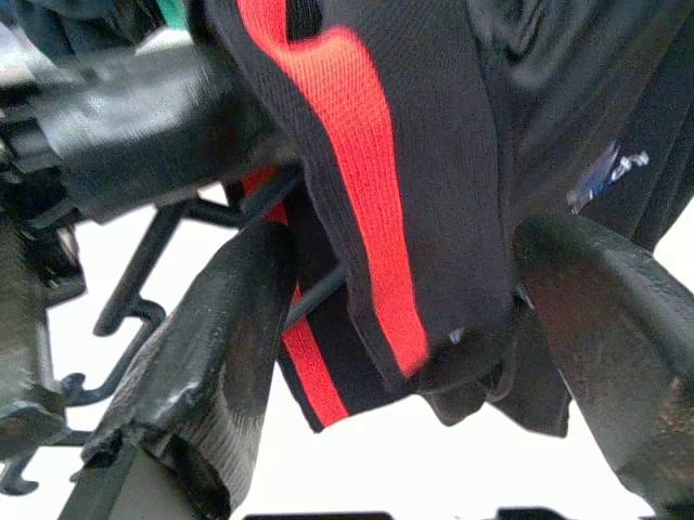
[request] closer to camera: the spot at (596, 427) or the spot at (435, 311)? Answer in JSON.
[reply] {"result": "spot at (596, 427)"}
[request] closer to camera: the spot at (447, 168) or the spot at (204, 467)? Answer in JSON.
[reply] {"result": "spot at (204, 467)"}
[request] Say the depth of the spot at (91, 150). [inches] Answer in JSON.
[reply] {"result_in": 3.1}
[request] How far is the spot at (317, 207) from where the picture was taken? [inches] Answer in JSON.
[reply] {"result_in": 3.4}
